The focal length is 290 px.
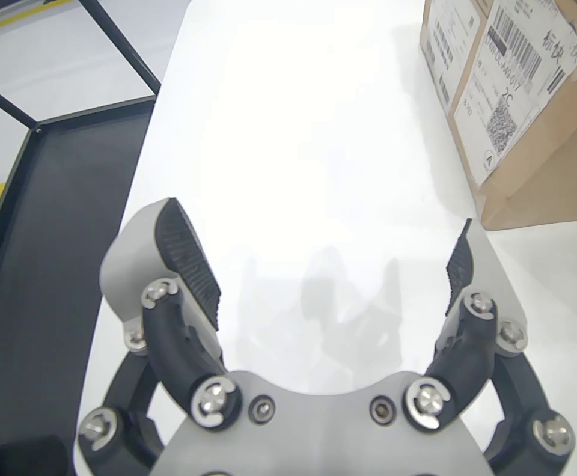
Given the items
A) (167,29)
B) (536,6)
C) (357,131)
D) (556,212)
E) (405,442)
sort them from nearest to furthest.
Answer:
1. (405,442)
2. (536,6)
3. (556,212)
4. (357,131)
5. (167,29)

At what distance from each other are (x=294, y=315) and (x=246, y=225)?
9.1cm

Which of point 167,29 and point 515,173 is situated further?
point 167,29

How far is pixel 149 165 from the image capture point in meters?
0.318

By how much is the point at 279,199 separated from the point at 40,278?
539 millimetres

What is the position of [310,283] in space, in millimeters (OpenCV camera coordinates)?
(18, 36, 233)

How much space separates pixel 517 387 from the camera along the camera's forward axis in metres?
0.069

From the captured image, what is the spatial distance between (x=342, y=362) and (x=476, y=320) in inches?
6.00

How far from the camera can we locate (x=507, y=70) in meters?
0.143

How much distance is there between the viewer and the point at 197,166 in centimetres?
30.3

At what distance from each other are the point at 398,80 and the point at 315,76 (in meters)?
0.091

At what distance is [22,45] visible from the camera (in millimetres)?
1735

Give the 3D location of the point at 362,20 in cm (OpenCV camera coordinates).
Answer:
(8.8, -26.6, 31.3)

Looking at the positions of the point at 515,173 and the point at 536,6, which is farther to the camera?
the point at 515,173

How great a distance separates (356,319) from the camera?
217mm

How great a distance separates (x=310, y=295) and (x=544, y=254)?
184 mm

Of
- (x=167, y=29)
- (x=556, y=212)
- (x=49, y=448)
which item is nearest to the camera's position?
(x=556, y=212)

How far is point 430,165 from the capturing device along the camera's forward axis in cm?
24.0

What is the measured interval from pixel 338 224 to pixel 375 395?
0.188 meters

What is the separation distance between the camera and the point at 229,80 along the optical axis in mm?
333

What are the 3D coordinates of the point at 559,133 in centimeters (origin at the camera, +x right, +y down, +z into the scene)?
(12.9, -4.9, 11.5)

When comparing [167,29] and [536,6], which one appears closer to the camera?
[536,6]

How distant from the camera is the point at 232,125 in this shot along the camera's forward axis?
308 mm
